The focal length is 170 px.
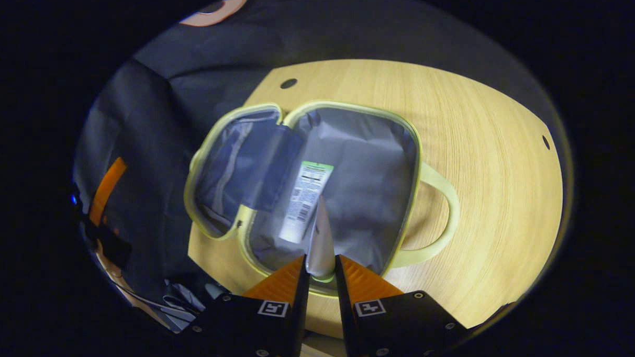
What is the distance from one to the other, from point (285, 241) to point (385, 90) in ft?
1.318

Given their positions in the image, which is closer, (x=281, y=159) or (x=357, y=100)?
(x=281, y=159)

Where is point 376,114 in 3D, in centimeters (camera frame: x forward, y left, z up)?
(22.3, -8.5, 10.7)

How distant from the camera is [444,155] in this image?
24.1 cm

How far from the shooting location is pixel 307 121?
289mm

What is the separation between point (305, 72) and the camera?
41.0 centimetres

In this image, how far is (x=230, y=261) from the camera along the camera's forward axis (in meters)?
0.311

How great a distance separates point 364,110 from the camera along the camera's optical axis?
0.229 m

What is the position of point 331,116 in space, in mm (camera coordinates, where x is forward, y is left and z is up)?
(276, -23, 121)

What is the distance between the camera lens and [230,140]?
35.2 cm

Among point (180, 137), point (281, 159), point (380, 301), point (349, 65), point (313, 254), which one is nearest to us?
point (380, 301)

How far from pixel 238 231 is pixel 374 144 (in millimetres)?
268

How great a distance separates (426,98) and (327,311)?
0.534 metres

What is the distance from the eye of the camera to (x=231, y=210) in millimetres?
283

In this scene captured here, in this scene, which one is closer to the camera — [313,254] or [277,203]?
[313,254]

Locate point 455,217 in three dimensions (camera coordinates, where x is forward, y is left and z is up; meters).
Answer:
(0.158, -0.176, -0.053)

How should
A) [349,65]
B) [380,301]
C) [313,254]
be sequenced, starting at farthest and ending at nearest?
[349,65], [313,254], [380,301]

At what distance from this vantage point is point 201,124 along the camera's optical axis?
51.0cm

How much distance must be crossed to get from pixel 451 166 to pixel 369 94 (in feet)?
0.787

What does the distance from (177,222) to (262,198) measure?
2.230 feet

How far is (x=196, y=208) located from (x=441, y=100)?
59.7 centimetres

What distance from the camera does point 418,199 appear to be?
238mm
